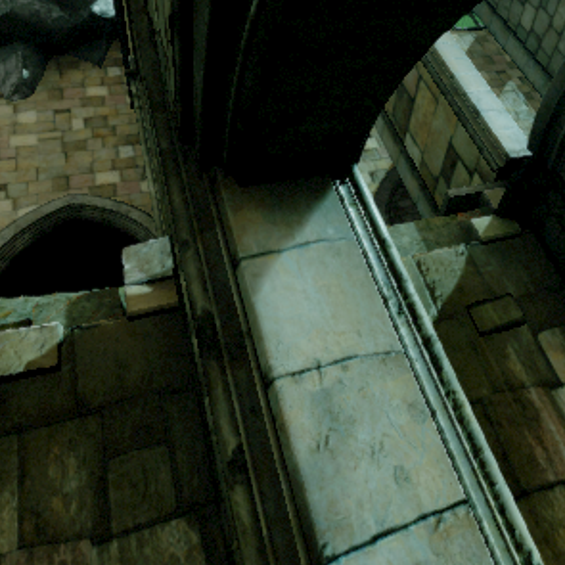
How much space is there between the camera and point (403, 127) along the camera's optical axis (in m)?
10.6

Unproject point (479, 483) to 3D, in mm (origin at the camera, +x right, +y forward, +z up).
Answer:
(664, 2047, -660)

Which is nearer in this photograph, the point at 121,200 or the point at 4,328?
the point at 4,328

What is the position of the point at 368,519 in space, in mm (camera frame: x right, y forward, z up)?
(268, 1874, -677)

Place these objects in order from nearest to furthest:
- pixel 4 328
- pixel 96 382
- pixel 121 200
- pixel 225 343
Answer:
pixel 225 343
pixel 96 382
pixel 4 328
pixel 121 200

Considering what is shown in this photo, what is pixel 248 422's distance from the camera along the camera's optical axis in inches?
85.6

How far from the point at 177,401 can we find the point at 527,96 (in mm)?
15581

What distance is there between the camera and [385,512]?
1885 mm

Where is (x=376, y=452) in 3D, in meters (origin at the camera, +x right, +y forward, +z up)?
(0.31, 1.98, -0.52)

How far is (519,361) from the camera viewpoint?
6.22 meters

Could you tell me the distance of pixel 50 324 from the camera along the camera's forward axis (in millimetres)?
6292

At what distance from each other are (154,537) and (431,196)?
6652 millimetres

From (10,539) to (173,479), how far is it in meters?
1.15

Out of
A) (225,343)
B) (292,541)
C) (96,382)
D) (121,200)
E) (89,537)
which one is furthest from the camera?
(121,200)

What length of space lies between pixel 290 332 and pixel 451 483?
726 millimetres

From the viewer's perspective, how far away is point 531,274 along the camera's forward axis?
6852 mm

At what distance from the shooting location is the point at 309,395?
209cm

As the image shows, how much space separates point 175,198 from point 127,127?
1376cm

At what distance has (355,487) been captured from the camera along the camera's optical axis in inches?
75.8

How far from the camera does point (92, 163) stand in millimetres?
14920

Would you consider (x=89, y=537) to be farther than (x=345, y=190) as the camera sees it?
Yes

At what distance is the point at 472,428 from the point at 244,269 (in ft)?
3.31

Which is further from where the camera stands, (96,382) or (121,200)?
(121,200)
